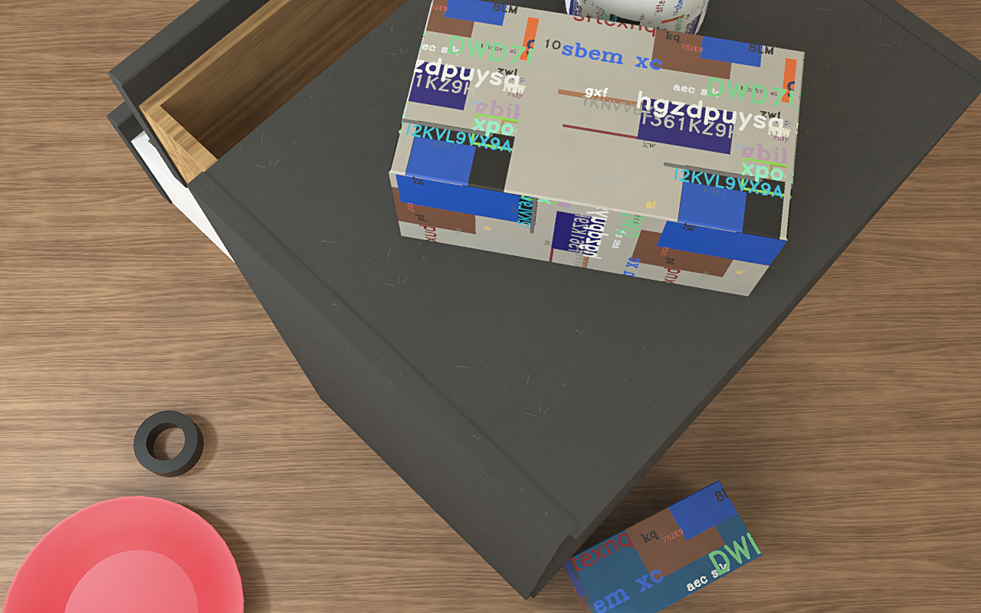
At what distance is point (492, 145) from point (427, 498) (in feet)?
1.41

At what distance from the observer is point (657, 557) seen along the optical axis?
715mm

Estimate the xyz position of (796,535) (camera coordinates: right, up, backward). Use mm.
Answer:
(252, -188, -802)

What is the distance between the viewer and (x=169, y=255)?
886 mm

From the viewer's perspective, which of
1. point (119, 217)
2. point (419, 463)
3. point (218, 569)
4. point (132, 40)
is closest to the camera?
point (419, 463)

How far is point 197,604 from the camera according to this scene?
778mm

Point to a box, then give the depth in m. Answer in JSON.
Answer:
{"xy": [598, 145], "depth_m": 0.401}

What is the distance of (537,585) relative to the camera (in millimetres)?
675

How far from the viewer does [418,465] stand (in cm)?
62.7

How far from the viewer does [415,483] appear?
2.439 feet

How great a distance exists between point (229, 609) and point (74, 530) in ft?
0.47

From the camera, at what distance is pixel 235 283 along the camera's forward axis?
0.88 m

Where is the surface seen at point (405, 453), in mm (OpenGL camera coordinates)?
(-55, -95, -632)

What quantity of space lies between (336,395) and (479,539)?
0.470ft

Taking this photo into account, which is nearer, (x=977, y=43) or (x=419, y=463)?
(x=419, y=463)

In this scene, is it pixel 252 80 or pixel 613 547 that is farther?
pixel 613 547

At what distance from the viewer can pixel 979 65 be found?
1.607 ft

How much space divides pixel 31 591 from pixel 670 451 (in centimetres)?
52.7
